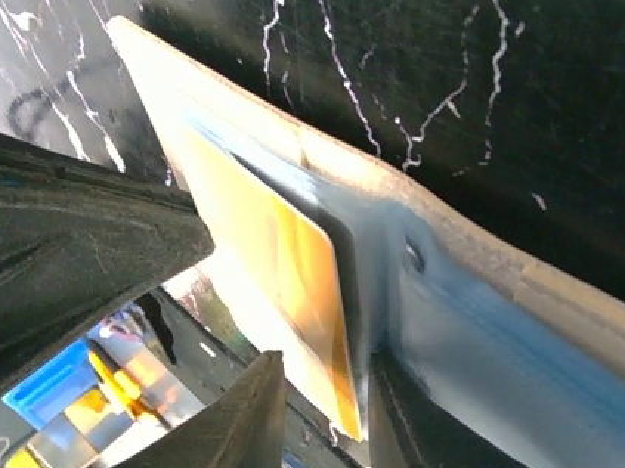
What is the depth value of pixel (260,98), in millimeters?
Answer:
116
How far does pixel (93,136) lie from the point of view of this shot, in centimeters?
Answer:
21.8
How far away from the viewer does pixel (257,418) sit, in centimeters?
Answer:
10.0
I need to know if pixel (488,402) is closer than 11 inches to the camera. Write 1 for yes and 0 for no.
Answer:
1
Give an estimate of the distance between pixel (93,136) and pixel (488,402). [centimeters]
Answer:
16.2
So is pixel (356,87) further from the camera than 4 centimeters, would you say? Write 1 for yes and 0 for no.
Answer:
1
